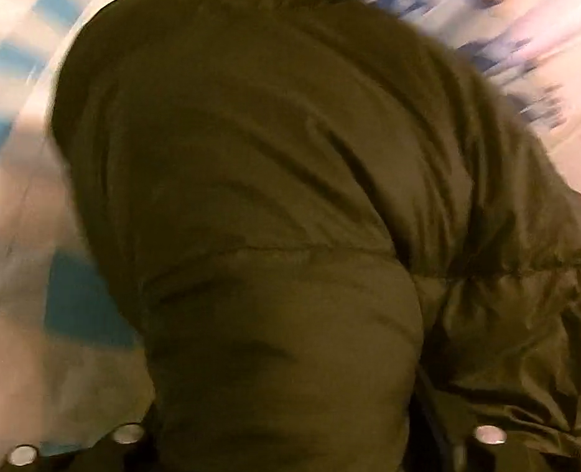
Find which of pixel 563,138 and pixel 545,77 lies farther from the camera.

Pixel 563,138.

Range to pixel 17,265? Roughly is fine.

Around 173 mm.

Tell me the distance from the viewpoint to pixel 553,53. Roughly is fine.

Around 1049 mm.

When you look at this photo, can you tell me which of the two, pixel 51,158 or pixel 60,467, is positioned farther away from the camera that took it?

Pixel 51,158.

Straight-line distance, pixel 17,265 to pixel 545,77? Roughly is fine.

Around 1612 mm.

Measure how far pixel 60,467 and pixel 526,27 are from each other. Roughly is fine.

Around 1430 mm.

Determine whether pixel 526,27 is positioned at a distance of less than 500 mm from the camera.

No.

